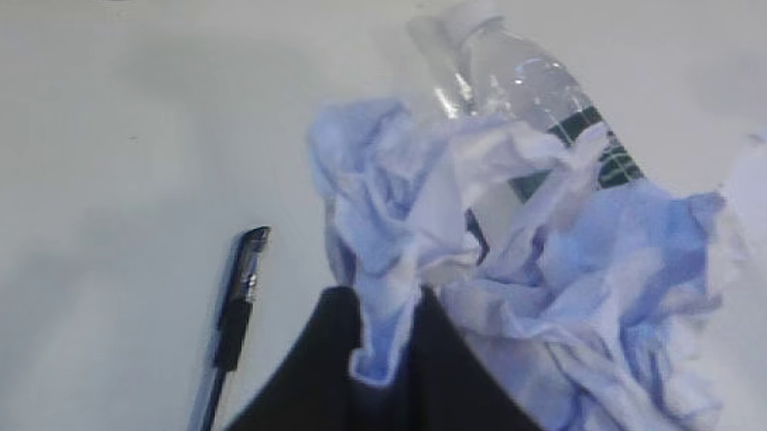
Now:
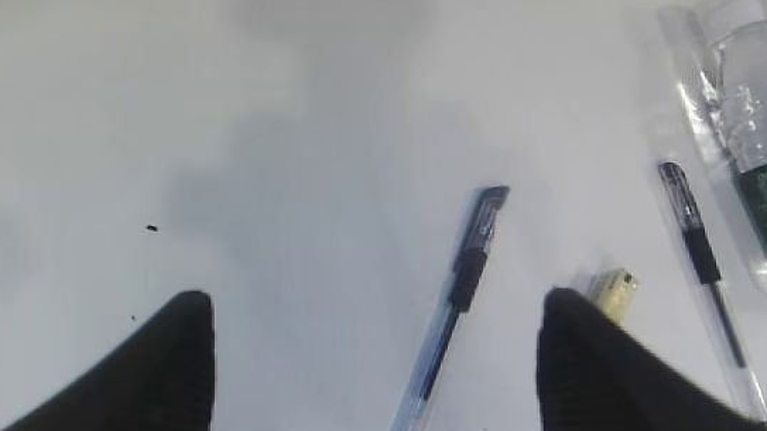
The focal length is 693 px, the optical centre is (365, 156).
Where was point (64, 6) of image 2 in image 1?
out of view
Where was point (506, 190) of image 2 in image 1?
[266, 230]
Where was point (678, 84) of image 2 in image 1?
[436, 89]
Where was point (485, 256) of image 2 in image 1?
[249, 305]
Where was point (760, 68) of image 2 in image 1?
[501, 62]
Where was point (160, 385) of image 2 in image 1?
on the gripper
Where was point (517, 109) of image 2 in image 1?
[274, 144]
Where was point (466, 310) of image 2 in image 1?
[234, 368]
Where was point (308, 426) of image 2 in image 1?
out of view
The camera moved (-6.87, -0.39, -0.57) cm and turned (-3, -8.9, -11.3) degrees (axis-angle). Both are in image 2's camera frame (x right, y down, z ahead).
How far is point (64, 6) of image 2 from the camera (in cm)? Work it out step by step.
Match in image 1: out of view, so can't triangulate
Estimated depth ≈ 30.6 cm
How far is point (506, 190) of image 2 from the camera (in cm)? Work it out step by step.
Match in image 1: (266, 230)
Lens distortion: small
Without the rotation = (266, 230) rotated by (3, 8.9, 11.3) degrees = (365, 183)
Disparity in x = 365 − 506 = -141 px
Pixels from centre = 365 − 365 = 0 px
Depth = (focal length × move right − pixels from centre × move ahead) ÷ disparity = (693 × (-6.87) − 0 × (-0.57)) ÷ (-141) = (-4760.91 − 0) ÷ (-141) = -4760.91 ÷ (-141) = 33.8 cm
